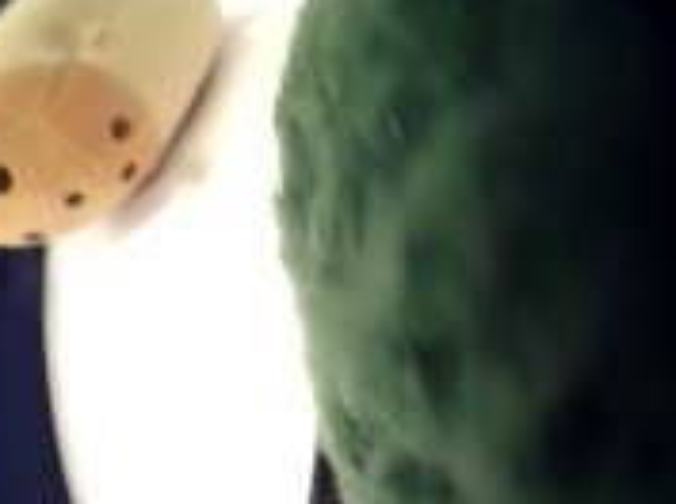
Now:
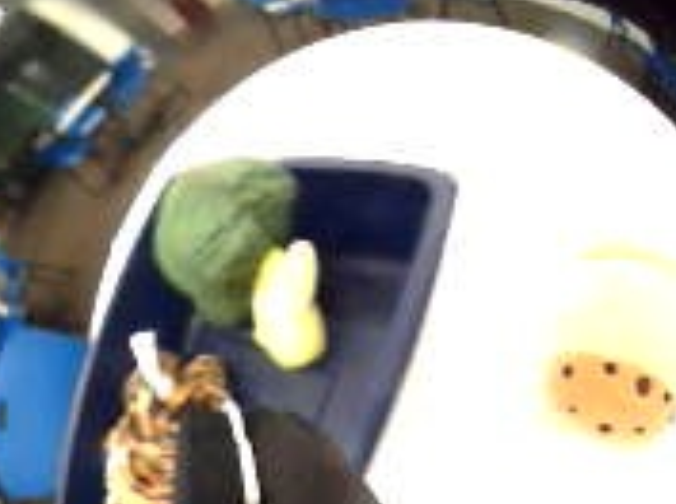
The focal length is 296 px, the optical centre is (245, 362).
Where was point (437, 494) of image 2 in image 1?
[93, 395]
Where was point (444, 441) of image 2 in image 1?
[81, 331]
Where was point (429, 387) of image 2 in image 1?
[65, 283]
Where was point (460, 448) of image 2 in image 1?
[90, 333]
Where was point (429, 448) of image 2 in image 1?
[76, 345]
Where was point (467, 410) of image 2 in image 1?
[86, 287]
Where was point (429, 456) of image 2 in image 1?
[78, 354]
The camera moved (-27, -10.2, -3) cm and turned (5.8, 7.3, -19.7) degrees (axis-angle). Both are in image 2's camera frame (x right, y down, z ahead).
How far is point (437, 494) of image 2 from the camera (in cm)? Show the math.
In image 1: (93, 395)
Lens distortion: too large to triangulate
Estimated depth ≈ 19.1 cm
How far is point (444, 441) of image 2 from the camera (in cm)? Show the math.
In image 1: (81, 331)
Lens distortion: too large to triangulate
Estimated depth ≈ 19.5 cm
